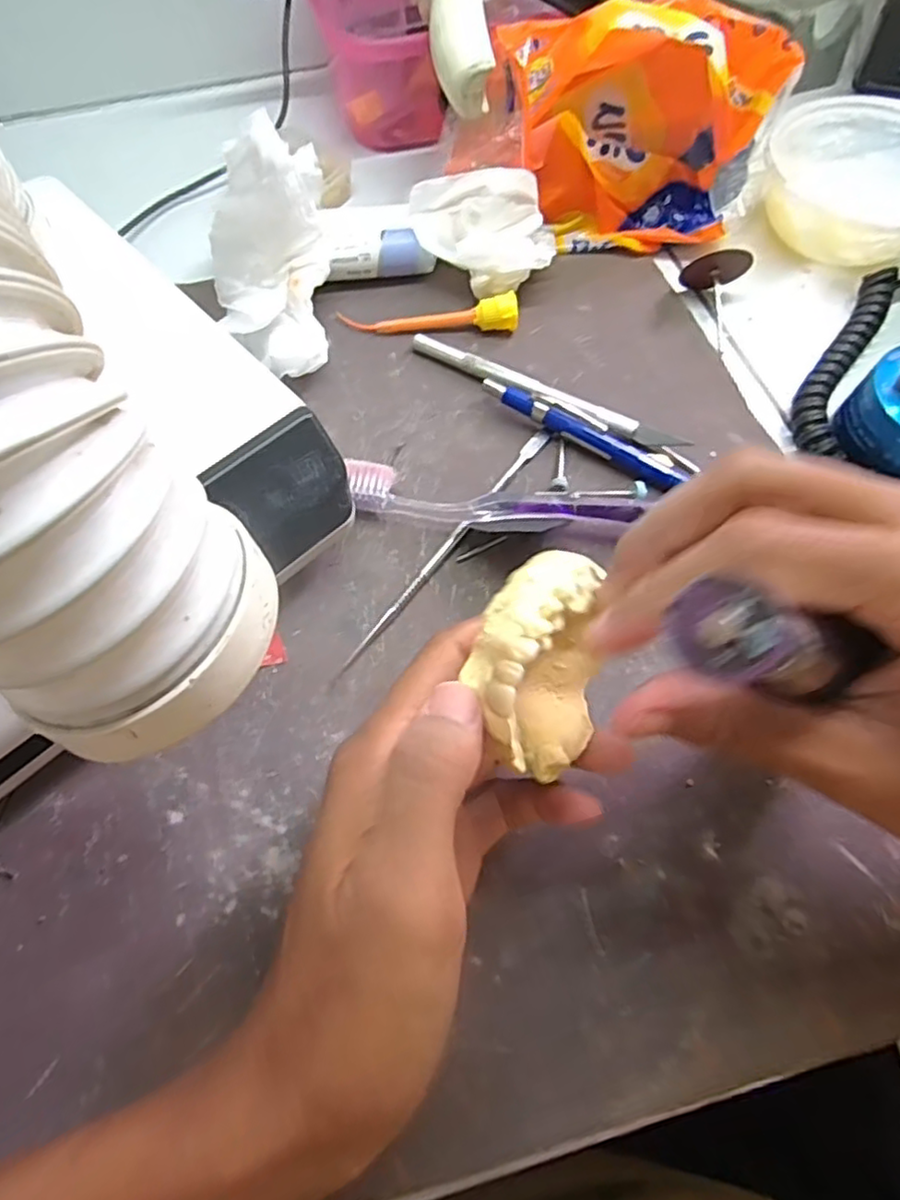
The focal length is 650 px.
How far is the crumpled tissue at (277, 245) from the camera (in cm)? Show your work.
Endpoints: (269, 117), (269, 370)
Physical size ~ 11.2 cm
Size in pixels = 370 - 117 = 253 px
Distance from the camera = focal length * physical size / size in pixels = 650 * 11.2 / 253 = 28.8 cm
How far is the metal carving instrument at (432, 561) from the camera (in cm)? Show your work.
Endpoints: (542, 435), (338, 681)
Physical size ~ 13.6 cm
Size in pixels = sqrt((542 - 338)**2 + (681 - 435)**2) = 320 px
Distance from the camera = focal length * physical size / size in pixels = 650 * 13.6 / 320 = 27.6 cm
